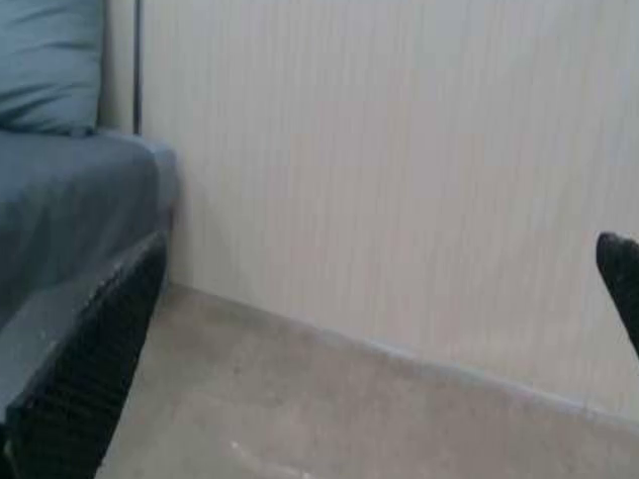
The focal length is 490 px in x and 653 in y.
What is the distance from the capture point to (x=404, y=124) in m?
1.04

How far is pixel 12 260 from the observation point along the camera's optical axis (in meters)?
0.78

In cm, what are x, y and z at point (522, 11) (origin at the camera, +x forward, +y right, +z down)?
(91.8, 38.3, -32.2)

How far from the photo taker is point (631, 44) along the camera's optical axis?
34.09 inches

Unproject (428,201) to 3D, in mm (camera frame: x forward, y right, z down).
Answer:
(1061, 236, -60)

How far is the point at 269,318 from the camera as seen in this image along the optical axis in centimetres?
123.1

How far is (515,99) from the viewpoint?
3.137 feet

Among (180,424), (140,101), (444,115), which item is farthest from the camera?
(140,101)

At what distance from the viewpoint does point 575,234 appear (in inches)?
38.17

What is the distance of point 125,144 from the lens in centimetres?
112.9

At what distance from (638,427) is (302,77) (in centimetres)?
90.4

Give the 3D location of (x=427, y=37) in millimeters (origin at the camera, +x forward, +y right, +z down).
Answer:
(990, 218, -304)

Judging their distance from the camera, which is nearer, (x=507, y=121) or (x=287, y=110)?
(x=507, y=121)

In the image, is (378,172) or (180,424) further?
(378,172)

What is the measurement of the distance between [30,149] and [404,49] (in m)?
0.74

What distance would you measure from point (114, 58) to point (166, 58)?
0.15 metres

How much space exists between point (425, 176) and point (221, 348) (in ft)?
1.72

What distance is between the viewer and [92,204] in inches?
37.18

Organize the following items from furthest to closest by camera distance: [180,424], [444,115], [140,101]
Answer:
[140,101], [444,115], [180,424]

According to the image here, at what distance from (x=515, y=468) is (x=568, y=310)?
300 millimetres

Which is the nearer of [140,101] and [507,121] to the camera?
[507,121]

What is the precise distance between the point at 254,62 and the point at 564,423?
2.897 ft

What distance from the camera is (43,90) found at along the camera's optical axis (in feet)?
3.55
